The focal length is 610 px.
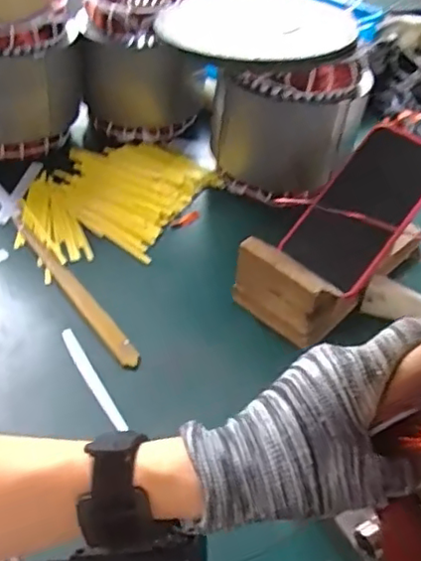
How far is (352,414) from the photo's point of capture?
30.6 cm

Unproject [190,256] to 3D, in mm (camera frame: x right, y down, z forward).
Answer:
(-21, -25, 602)

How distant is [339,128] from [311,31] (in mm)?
145

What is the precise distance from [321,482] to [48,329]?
0.287m

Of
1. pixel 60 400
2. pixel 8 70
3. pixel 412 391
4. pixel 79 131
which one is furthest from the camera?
pixel 79 131

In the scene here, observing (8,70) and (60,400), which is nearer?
(60,400)

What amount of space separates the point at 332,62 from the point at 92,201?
0.894 ft

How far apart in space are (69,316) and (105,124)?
0.955ft

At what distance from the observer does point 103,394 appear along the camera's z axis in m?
0.481

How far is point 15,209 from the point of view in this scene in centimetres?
61.2

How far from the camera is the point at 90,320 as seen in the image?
516mm

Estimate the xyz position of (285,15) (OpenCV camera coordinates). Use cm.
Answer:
(8.3, -29.3, 65.1)

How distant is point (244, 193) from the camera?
65.9 centimetres

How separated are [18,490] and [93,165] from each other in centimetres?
42.4

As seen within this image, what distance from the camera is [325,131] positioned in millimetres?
593

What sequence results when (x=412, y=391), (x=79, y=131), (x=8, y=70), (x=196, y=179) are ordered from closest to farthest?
(x=412, y=391), (x=8, y=70), (x=196, y=179), (x=79, y=131)

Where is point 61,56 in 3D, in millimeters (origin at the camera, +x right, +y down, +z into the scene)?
(-161, -241, 630)

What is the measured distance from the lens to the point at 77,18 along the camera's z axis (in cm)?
71.4

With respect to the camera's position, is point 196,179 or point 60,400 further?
point 196,179

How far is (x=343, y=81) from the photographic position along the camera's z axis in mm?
579

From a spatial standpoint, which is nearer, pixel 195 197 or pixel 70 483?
pixel 70 483

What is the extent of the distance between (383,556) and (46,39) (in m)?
0.529

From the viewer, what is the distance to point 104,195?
0.629m
